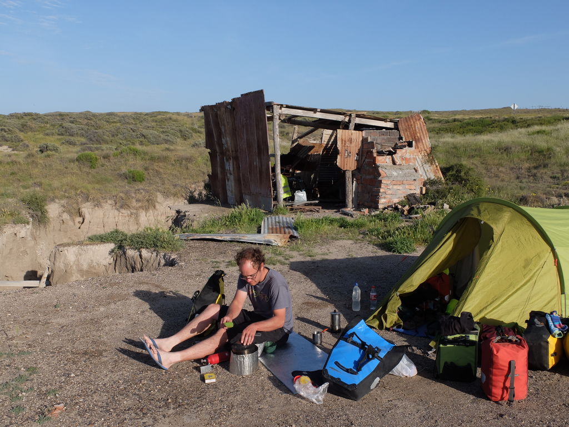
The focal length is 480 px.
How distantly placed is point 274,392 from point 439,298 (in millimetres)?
2749

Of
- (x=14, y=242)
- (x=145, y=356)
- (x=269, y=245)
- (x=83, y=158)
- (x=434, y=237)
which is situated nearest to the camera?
(x=145, y=356)

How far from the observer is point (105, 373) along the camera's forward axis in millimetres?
4492

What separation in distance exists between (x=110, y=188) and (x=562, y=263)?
15.1 meters

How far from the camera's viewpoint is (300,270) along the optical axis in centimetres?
802

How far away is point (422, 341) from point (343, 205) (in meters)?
9.33

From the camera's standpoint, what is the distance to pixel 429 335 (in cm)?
528

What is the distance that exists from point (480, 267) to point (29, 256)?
11411 mm

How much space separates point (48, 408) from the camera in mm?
3832

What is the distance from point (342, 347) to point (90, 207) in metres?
13.1

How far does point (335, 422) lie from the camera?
3.64 m

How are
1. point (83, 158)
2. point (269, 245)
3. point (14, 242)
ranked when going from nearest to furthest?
point (269, 245) → point (14, 242) → point (83, 158)

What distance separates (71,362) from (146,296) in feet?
6.81

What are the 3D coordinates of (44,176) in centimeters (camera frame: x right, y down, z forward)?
(-901, -139, 1789)

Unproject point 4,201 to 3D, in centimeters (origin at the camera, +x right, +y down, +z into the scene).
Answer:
(-821, -35, 1397)

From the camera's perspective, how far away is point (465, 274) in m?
6.05

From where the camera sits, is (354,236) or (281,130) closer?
(354,236)

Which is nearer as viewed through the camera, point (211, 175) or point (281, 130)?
point (211, 175)

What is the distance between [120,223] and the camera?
15562 millimetres

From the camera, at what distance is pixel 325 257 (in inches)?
345

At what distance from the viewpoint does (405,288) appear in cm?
556

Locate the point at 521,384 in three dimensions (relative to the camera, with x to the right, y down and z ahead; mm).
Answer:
(1916, 1382, 3857)

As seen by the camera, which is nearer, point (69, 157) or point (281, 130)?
point (69, 157)
